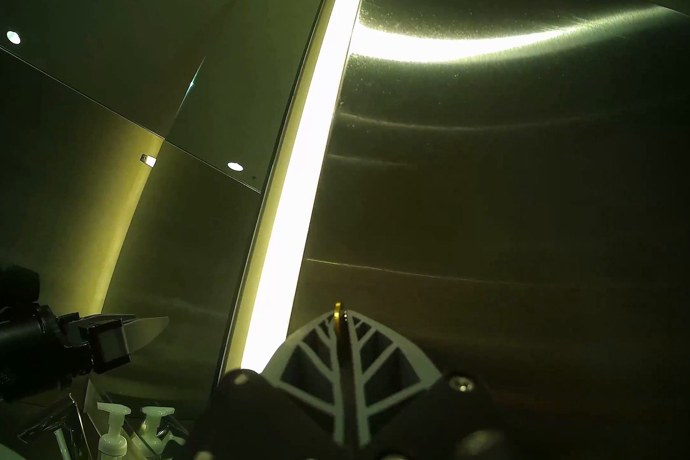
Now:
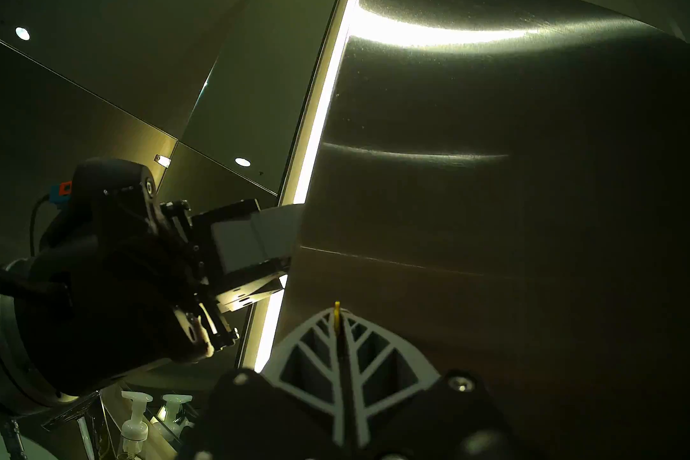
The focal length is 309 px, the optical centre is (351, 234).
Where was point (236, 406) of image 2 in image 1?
on the gripper
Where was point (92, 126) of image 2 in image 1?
[77, 125]
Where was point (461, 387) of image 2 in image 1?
on the gripper
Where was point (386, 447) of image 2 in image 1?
on the gripper
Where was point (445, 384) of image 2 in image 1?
on the gripper
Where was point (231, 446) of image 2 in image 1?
on the gripper
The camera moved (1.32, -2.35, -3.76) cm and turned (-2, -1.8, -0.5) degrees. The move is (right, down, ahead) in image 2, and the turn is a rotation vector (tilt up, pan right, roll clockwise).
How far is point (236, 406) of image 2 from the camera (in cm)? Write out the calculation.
In image 1: it moves with the camera, so can't triangulate
Depth by eye ≈ 6.7 cm
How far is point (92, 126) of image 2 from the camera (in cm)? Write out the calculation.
In image 1: (77, 125)
Lens distortion: too large to triangulate
Depth by eye ≈ 84.2 cm
